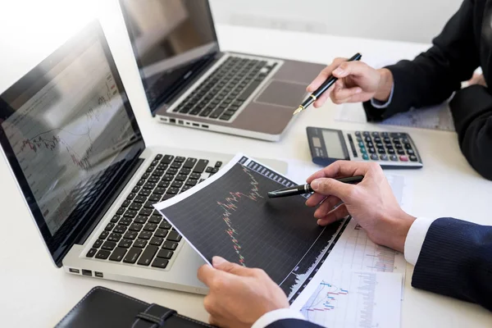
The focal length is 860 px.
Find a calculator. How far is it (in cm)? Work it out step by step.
Position in the image: (363, 148)
Endpoints: (308, 142), (418, 153)
Span in pixels = sqrt((418 - 308)^2 + (153 - 142)^2) = 111 px
Actual span ≈ 17.6 cm
Distance from the camera = focal length * actual span / span in pixels = 860 * 17.6 / 111 = 136.4 cm
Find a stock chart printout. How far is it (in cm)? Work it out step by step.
Position in the image: (252, 224)
Endpoints: (175, 196), (326, 255)
Span in pixels = sqrt((326 - 175)^2 + (255 - 196)^2) = 162 px
Actual span ≈ 21.8 cm
Distance from the camera = focal length * actual span / span in pixels = 860 * 21.8 / 162 = 115.7 cm
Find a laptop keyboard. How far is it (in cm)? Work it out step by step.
Position in the image: (147, 221)
Endpoints: (116, 261), (189, 157)
Span in pixels = sqrt((189 - 116)^2 + (261 - 157)^2) = 127 px
Actual span ≈ 17.5 cm
Distance from the camera = focal length * actual span / span in pixels = 860 * 17.5 / 127 = 118.5 cm
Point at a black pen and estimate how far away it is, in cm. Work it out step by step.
Position in the image: (308, 188)
Endpoints: (268, 195), (363, 177)
Span in pixels = sqrt((363 - 268)^2 + (195 - 177)^2) = 97 px
Actual span ≈ 13.6 cm
Distance from the camera = focal length * actual span / span in pixels = 860 * 13.6 / 97 = 120.6 cm
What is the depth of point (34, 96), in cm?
109.0
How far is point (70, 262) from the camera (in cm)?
113.7
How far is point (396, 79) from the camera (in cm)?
148.8
